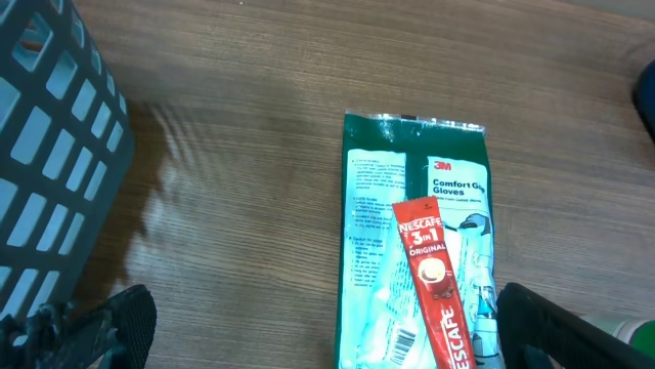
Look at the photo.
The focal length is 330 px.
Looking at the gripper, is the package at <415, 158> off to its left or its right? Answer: right
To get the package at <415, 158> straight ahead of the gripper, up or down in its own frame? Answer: down
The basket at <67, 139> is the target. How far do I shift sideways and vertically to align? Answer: left 143 millimetres, up 15 millimetres
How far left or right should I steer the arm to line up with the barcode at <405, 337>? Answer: right 52 millimetres
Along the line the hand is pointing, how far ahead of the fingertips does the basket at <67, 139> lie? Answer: 102 millimetres
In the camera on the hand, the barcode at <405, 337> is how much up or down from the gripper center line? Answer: down 117 millimetres
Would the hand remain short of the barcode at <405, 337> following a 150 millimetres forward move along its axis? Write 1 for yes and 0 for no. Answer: 0
